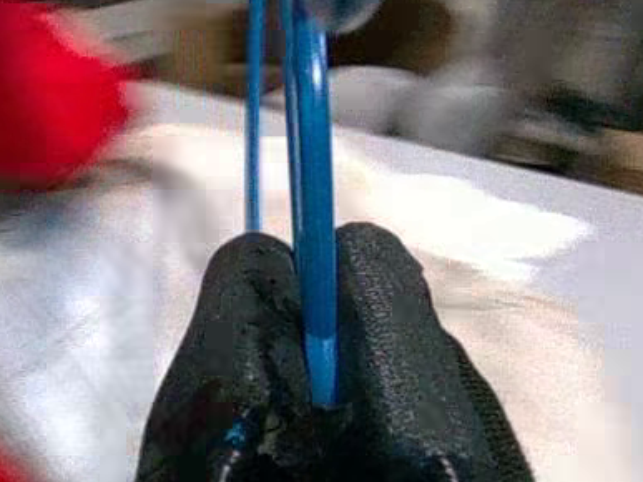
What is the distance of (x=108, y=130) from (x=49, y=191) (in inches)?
1.68

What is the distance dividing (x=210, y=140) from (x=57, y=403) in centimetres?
17.7

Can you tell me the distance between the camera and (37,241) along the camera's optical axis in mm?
305

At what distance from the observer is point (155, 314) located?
30.0 cm

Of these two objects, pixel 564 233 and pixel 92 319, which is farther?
pixel 564 233

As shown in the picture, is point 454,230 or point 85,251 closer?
point 85,251

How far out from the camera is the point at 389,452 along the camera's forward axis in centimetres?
5.9

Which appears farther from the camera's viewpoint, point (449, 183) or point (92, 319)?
point (449, 183)

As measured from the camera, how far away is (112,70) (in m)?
0.34

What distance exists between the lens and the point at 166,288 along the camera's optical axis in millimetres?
308

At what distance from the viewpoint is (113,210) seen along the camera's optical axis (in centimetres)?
31.6

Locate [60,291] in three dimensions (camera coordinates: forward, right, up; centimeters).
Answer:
(28.7, -11.4, -2.2)

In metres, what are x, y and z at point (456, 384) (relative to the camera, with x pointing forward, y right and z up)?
(0.066, 0.013, -0.014)

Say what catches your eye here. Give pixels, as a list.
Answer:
- blue wire hanger (299,133)

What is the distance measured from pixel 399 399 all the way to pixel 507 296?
338 millimetres

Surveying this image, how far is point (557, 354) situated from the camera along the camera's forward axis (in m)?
0.35

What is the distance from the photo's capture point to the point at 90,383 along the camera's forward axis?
272 millimetres

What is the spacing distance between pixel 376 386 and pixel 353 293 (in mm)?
13
